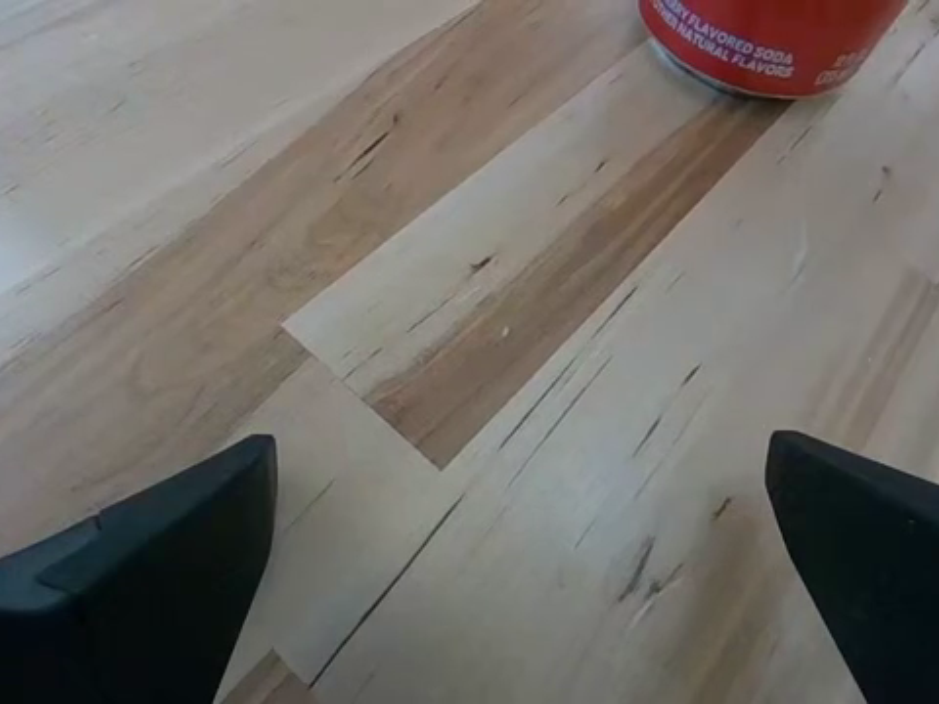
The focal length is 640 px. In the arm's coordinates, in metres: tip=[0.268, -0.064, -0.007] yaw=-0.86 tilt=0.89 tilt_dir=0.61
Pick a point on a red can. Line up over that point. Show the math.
Red can: pixel (767, 47)
Spot straight below the gripper: (514, 486)
Gap right in the picture ~ 0.063 m
Gap up in the picture ~ 0.107 m
Picture right, in the arm's axes = (cos(yaw), sin(yaw)) = (cos(-0.86), sin(-0.86)) = (0.652, -0.758)
Picture up, in the arm's axes = (-sin(yaw), cos(yaw)) = (0.758, 0.652)
Move = gap right * picture right + gap up * picture up = 0.063 * (0.652, -0.758) + 0.107 * (0.758, 0.652) = (0.122, 0.022) m
Target = tip + move = (0.268, -0.064) + (0.122, 0.022) = (0.390, -0.042) m
Distance to move = sqrt(0.122**2 + 0.022**2) = 0.124 m
Already lined up (within 0.02 m)? 0.124 >= 0.02, so no
